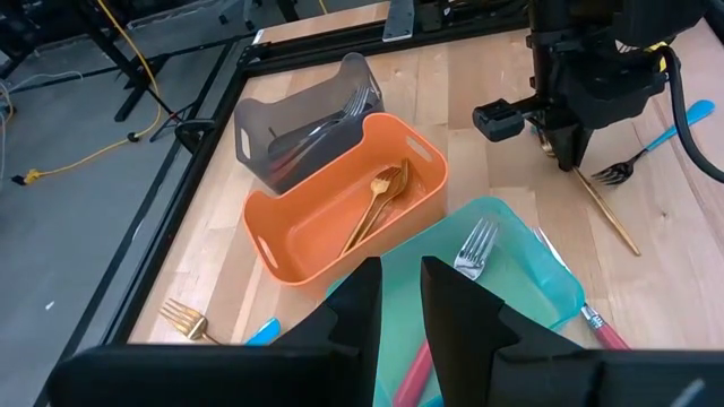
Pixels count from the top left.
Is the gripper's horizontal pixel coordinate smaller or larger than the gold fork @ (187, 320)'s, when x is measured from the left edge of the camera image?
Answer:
larger
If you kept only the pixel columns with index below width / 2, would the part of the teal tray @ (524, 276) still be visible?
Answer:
no
